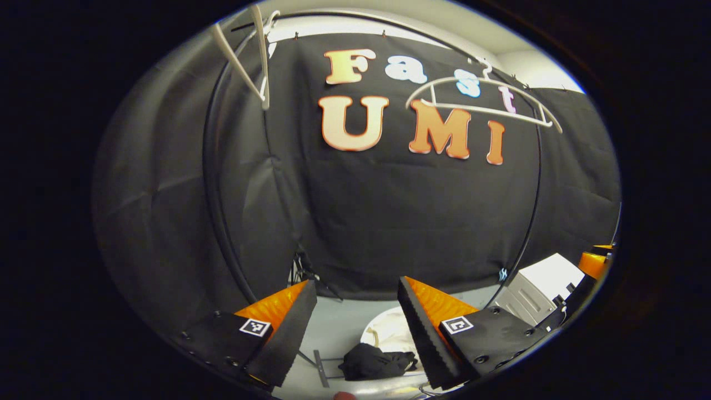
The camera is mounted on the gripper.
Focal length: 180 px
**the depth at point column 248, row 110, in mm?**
623 millimetres

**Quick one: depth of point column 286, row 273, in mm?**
931 millimetres

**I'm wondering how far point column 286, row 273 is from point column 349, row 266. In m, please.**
0.402 metres

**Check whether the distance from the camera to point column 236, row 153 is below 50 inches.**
yes

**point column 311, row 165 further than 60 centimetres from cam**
yes

